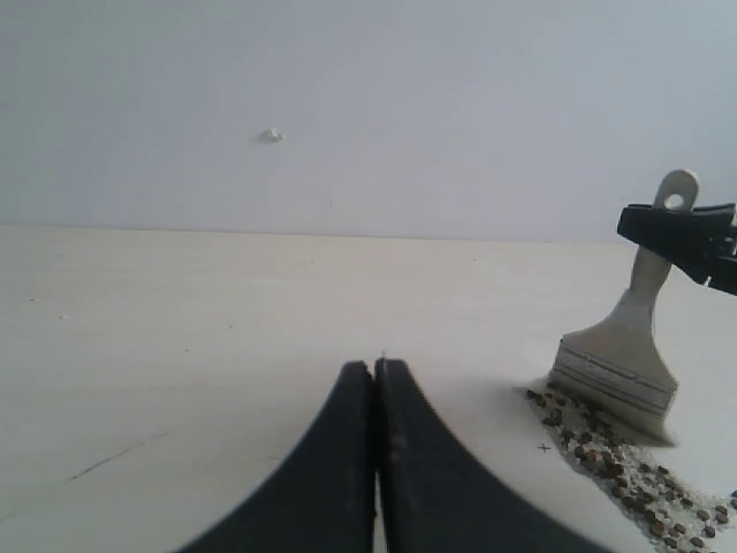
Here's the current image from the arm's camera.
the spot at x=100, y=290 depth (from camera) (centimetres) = 52.9
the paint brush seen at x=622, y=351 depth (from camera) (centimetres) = 43.1
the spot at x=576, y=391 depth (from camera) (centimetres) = 47.1
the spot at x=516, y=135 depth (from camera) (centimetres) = 75.6
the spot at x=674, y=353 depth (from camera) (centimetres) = 59.1
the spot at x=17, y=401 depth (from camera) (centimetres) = 37.8
